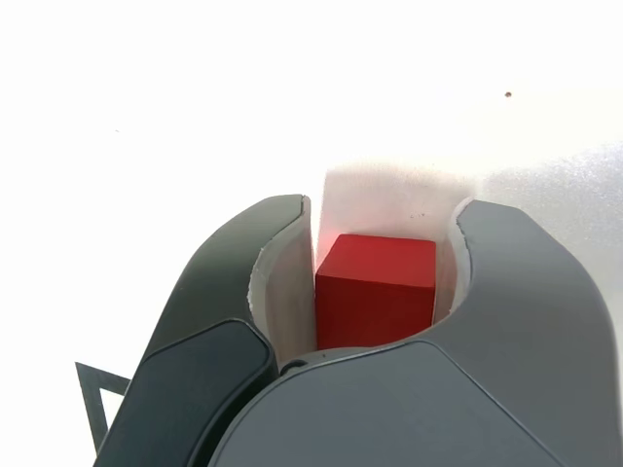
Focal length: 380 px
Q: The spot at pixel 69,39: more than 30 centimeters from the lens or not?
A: No
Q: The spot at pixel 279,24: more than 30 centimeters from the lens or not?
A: No
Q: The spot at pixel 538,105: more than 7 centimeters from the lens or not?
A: Yes
